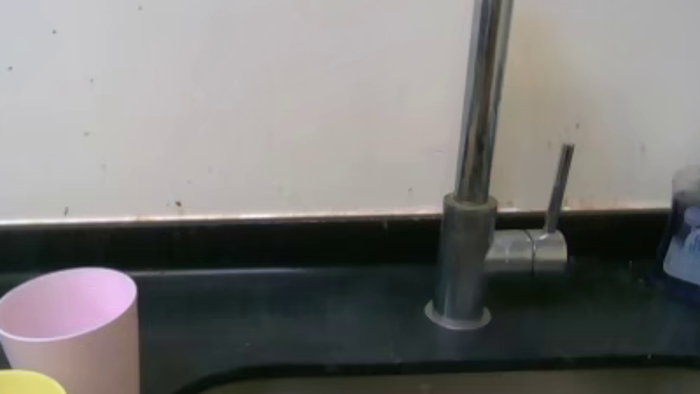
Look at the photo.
The distance from the camera to point x=653, y=275 is 498 millimeters.
Taking depth into account, point x=494, y=65 and point x=653, y=232 are 253 millimeters apart.
Between point x=174, y=146 and point x=293, y=277, the distance is 147 millimeters.
